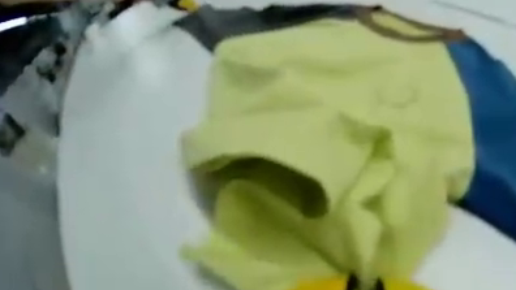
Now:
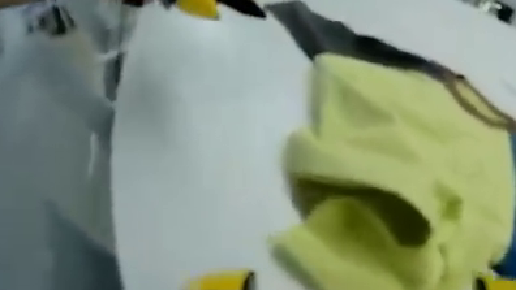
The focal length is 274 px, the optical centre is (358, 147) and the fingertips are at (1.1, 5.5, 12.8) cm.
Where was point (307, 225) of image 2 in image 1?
[215, 223]
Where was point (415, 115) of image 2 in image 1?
[317, 62]
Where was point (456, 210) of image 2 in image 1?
[386, 147]
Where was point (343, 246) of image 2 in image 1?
[255, 235]
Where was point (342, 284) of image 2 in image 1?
[259, 281]
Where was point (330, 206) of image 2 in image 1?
[227, 194]
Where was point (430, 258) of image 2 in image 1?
[351, 222]
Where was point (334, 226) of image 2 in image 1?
[238, 216]
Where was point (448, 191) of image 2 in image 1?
[369, 129]
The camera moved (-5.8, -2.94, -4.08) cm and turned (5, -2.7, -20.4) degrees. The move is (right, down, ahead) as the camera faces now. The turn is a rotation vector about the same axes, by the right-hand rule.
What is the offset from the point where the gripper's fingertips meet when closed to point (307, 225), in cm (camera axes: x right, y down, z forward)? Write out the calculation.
Same point in image 1: (215, 223)
Lens distortion: too large to triangulate
Depth ≈ 18.7 cm
Right of the camera ≈ -3.6 cm
Down from the camera ≈ 5.5 cm
From the fingertips = (right, down, depth) − fingertips = (-3.6, 5.5, 18.7) − (1.1, 5.5, 12.8) = (-4.7, 0.0, 5.9) cm
Between the fingers? no
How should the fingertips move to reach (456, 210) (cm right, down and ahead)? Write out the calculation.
Same point in image 1: (386, 147)
Lens distortion: too large to triangulate
Depth ≈ 21.2 cm
Right of the camera ≈ 8.1 cm
Down from the camera ≈ 5.2 cm
From the fingertips = (right, down, depth) − fingertips = (8.1, 5.2, 21.2) − (1.1, 5.5, 12.8) = (7.0, -0.3, 8.4) cm
Between the fingers? no
